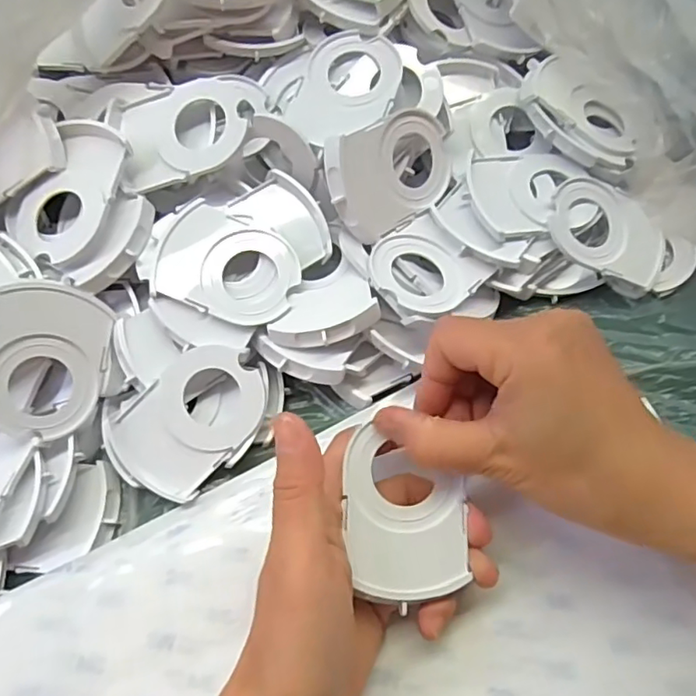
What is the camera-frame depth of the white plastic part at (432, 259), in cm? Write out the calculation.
Edges: (386, 236), (457, 307)
Physical size across the view ~ 5.4 cm
Size in pixels = sqrt((457 - 386)**2 + (307 - 236)**2) = 100 px
Focal length ~ 580 px
Depth = focal length * physical size / size in pixels = 580 * 5.4 / 100 = 31.3 cm
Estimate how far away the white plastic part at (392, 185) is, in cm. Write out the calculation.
Edges: (330, 198), (448, 152)
Physical size across the view ~ 7.0 cm
Size in pixels = sqrt((448 - 330)**2 + (198 - 152)**2) = 127 px
Depth = focal length * physical size / size in pixels = 580 * 7.0 / 127 = 32.0 cm
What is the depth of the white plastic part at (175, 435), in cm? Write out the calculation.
Edges: (136, 480), (257, 368)
Physical size across the view ~ 8.6 cm
Size in pixels = sqrt((257 - 136)**2 + (480 - 368)**2) = 165 px
Depth = focal length * physical size / size in pixels = 580 * 8.6 / 165 = 30.2 cm
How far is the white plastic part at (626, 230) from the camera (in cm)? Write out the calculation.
Edges: (554, 195), (661, 269)
Physical size across the view ~ 7.5 cm
Size in pixels = sqrt((661 - 554)**2 + (269 - 195)**2) = 130 px
Depth = focal length * physical size / size in pixels = 580 * 7.5 / 130 = 33.5 cm
